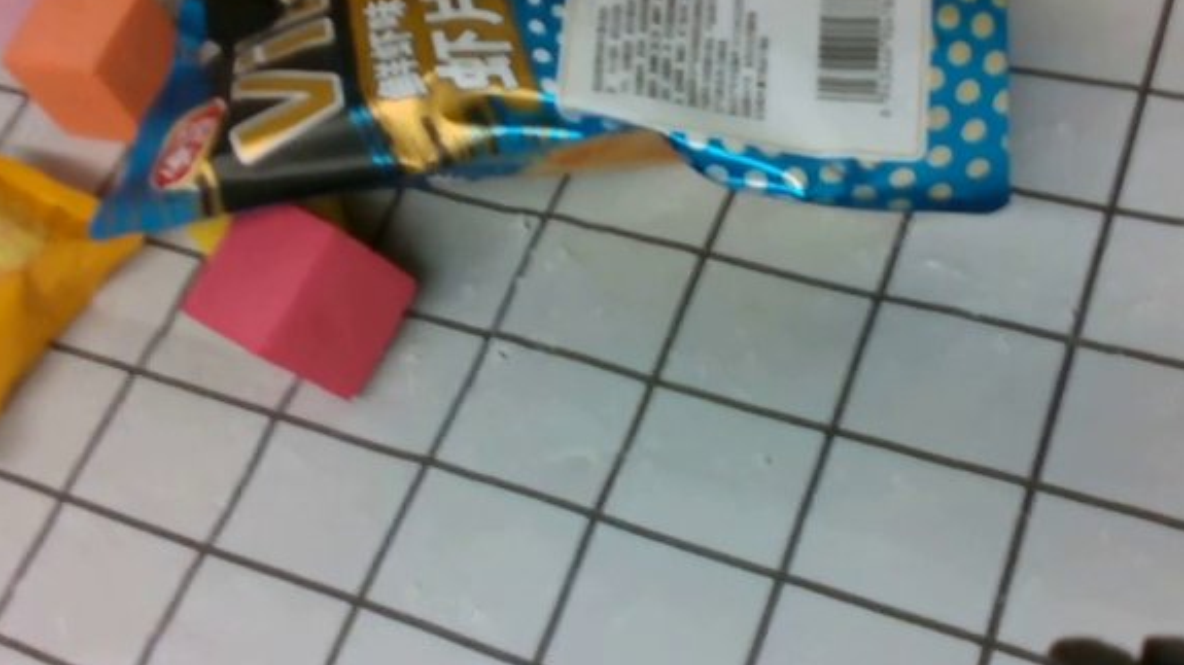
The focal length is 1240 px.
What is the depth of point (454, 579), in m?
0.301
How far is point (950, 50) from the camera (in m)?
0.298
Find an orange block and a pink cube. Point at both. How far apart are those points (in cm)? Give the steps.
Orange block: at (89, 52), depth ≈ 35.6 cm
Pink cube: at (309, 299), depth ≈ 29.9 cm
Gap in the image plane ≈ 10.6 cm
Depth gap = 35.6 - 29.9 = 5.7 cm
Straight-line distance = sqrt(gap in the image plane^2 + depth gap^2) = sqrt(10.6^2 + 5.7^2) = 12.0 cm
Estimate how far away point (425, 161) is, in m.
0.301
